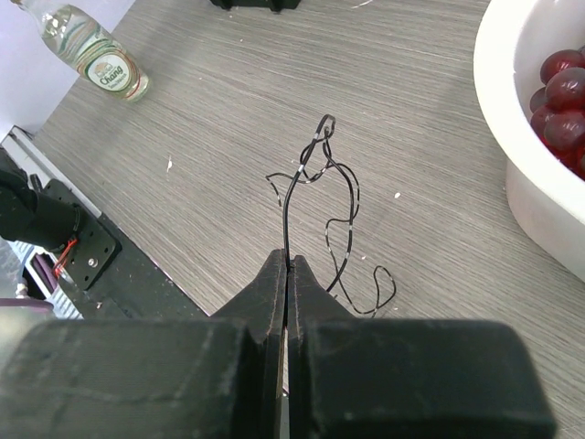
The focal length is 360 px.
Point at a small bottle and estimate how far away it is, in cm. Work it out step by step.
Position in the image: (69, 32)
Opposite edges: (64, 62), (98, 22)
Apparent span = √((98 − 64)² + (62 − 22)²) = 52 px
Physical span ≈ 6.4 cm
Depth = focal length × physical span / apparent span = 360 × 6.4 / 52 = 44.3 cm
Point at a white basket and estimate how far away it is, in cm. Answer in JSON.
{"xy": [521, 32], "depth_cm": 16.4}
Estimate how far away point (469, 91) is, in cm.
31.6
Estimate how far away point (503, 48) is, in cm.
16.2
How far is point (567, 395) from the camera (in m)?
0.224
